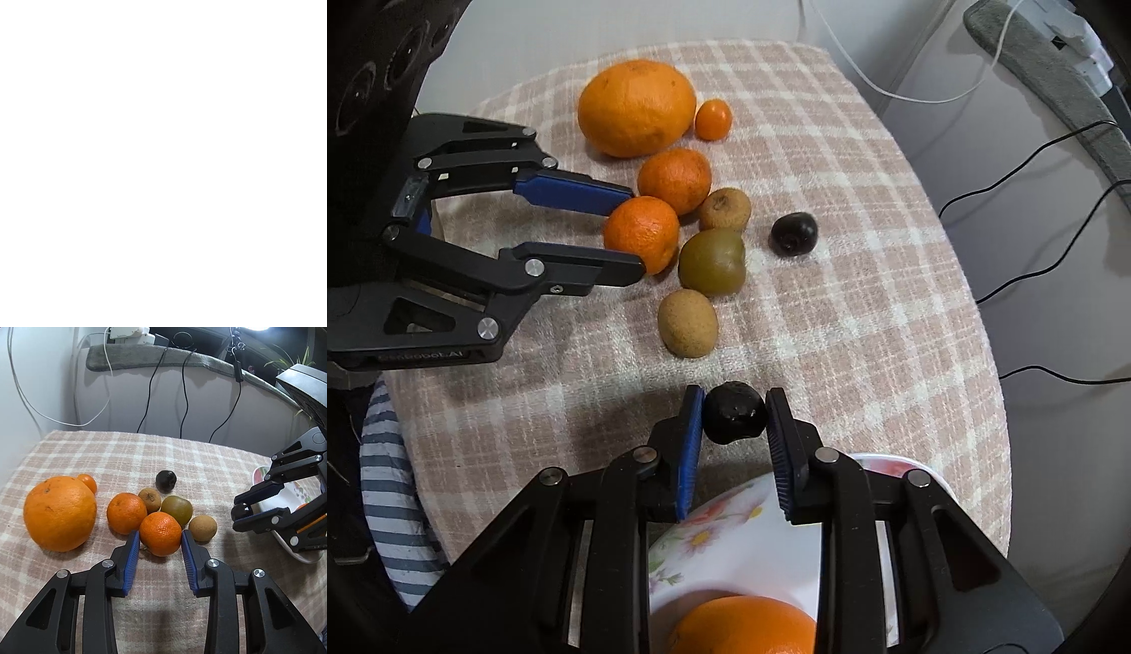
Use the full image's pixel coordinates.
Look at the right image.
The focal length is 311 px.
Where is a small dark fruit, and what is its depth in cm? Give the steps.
Pixel: (736, 418)
Opposite edges: (724, 382), (739, 440)
Size in the image = sqrt((739 - 724)**2 + (440 - 382)**2) = 60 px
True size ~ 2.3 cm
Distance = focal length * true size / size in the image = 311 * 2.3 / 60 = 11.9 cm
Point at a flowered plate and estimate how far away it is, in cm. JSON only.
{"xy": [729, 543], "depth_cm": 11.2}
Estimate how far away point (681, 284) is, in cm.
15.6
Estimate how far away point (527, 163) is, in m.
0.104
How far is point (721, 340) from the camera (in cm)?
15.2
